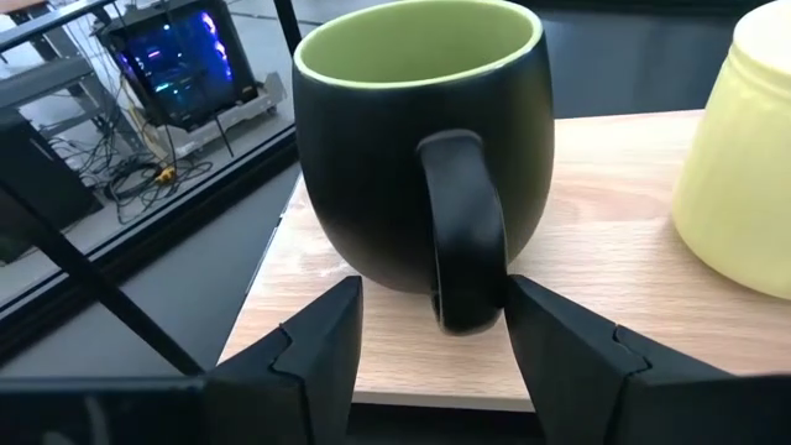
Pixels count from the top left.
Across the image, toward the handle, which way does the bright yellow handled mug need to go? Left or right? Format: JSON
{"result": "left"}
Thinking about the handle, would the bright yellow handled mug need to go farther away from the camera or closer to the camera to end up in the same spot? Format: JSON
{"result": "closer"}
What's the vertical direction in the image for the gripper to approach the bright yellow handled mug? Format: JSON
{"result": "up"}
